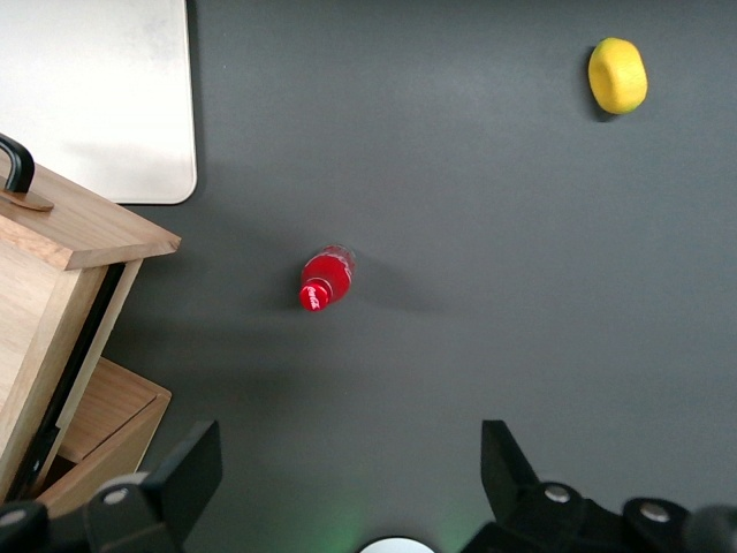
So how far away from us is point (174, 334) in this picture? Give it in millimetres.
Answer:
Somewhere near 609 mm.
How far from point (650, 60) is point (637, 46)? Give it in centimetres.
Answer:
I'd say 2.3 cm.
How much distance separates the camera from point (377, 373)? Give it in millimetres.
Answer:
About 618 mm.
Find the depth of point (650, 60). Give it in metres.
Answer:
Somewhere near 0.540 m.
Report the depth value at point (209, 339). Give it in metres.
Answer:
0.611 m or so.
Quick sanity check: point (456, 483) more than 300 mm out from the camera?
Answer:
yes
